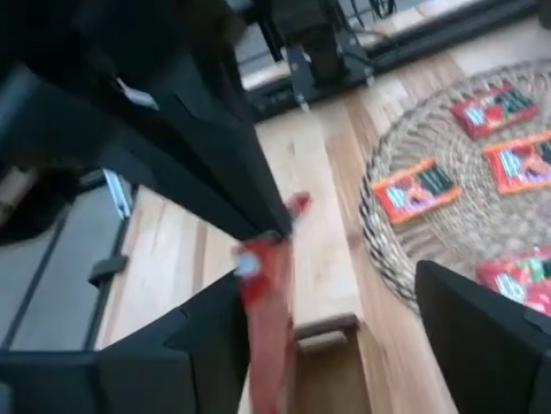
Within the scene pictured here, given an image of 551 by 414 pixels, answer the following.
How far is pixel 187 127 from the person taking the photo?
10.5 cm

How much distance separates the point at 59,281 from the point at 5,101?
6.632 feet

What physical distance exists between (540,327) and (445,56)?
0.556 m

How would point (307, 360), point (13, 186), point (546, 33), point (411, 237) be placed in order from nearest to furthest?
point (13, 186), point (307, 360), point (411, 237), point (546, 33)

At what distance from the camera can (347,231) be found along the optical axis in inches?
15.83

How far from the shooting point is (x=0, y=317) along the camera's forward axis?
6.135 ft

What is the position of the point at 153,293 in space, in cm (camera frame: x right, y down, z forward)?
(-14.8, 10.6, 46.7)

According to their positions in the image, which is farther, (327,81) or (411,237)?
(327,81)

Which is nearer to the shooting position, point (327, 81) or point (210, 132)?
point (210, 132)

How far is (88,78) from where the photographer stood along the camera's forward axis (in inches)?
4.53

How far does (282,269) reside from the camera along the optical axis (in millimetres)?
103

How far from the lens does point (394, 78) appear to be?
1.770ft

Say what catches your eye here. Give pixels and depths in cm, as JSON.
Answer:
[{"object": "held sachet", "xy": [268, 311], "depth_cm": 9.2}]

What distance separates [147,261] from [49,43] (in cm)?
43.1

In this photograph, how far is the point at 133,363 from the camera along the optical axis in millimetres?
44

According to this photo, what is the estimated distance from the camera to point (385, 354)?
0.304 metres

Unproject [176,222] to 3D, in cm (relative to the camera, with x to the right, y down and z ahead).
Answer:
(-13.8, 2.2, 53.7)

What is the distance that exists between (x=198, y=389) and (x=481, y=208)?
13.84 inches
